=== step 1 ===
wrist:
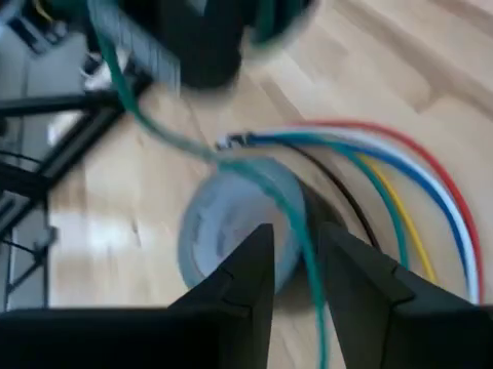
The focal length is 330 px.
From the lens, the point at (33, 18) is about 2024 millimeters away.
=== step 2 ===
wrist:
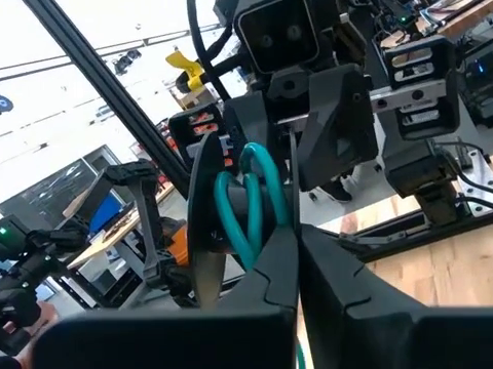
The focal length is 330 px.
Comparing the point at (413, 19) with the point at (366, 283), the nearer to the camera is the point at (366, 283).
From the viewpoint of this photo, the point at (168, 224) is 3126 millimeters away.
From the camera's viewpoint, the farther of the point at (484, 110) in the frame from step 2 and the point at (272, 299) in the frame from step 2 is the point at (484, 110) in the frame from step 2.
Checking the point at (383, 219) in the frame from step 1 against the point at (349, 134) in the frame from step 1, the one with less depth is the point at (383, 219) in the frame from step 1.
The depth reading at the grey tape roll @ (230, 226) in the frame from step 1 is 272 millimeters.
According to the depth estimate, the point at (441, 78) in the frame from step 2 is 186 millimeters from the camera.
